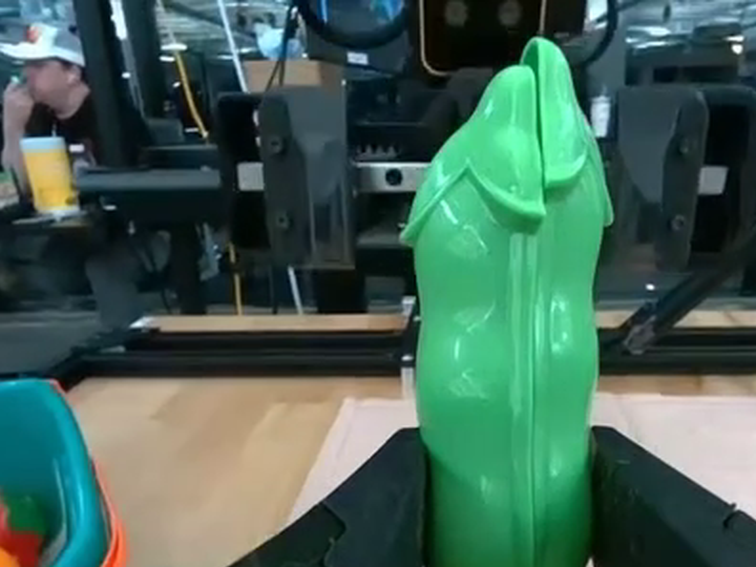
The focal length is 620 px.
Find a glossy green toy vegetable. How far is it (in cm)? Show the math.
Pixel: (514, 344)
Edges: (416, 356), (597, 368)
Size in pixels = √((597 - 416)² + (368 - 356)²) = 181 px
Physical size ≈ 2.8 cm
Depth = focal length × physical size / size in pixels = 620 × 2.8 / 181 = 9.6 cm
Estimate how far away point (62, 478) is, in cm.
32.1
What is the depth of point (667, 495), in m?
0.077
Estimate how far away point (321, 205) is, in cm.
20.6
